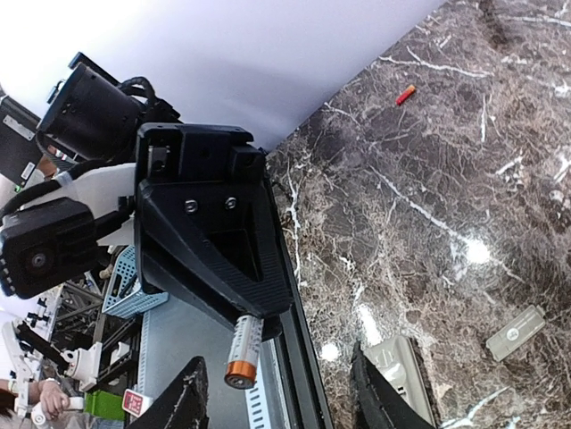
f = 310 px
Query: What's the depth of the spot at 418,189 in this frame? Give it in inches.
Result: It's 14.1 in away.
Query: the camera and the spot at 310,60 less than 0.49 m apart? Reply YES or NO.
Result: NO
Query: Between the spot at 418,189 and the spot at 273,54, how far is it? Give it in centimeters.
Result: It's about 43.7 cm.
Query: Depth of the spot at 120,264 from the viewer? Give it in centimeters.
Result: 86.5 cm or so.
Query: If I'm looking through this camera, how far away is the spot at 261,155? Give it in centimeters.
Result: 16.4 cm or so.
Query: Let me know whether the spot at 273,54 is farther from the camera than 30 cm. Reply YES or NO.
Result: YES
